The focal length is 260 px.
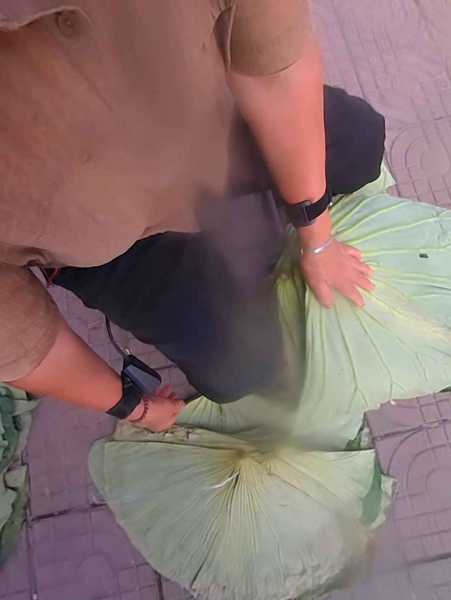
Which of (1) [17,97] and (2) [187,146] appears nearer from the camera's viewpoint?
(1) [17,97]

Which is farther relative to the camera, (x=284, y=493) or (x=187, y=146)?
(x=284, y=493)

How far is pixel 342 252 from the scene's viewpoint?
17.93 inches

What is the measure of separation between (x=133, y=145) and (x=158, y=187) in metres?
0.06

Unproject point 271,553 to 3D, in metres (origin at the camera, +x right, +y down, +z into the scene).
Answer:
(0.112, 0.612, 0.637)

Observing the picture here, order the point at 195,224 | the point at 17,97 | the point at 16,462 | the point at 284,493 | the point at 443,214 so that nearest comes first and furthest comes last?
1. the point at 17,97
2. the point at 195,224
3. the point at 443,214
4. the point at 284,493
5. the point at 16,462

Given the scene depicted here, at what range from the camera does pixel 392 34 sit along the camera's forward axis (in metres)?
0.93

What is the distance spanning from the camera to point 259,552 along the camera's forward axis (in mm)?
638

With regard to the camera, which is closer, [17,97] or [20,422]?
[17,97]

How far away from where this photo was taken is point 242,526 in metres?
0.64

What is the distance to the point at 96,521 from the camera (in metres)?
0.66

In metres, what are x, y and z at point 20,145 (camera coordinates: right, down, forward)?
(-0.135, -0.103, 0.175)

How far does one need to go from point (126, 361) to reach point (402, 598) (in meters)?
0.89

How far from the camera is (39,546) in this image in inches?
25.87

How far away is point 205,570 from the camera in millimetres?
631

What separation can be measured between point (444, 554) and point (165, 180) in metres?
1.06

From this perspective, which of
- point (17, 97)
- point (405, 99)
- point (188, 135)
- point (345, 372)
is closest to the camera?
point (17, 97)

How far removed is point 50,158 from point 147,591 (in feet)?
3.04

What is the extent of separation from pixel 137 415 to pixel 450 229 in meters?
0.67

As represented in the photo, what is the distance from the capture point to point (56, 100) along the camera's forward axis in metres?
0.18

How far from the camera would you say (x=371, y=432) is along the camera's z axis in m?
0.72

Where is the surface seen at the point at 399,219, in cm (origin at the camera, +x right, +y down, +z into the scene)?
(34.5, -16.0, 52.6)

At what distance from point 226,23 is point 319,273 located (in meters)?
0.32
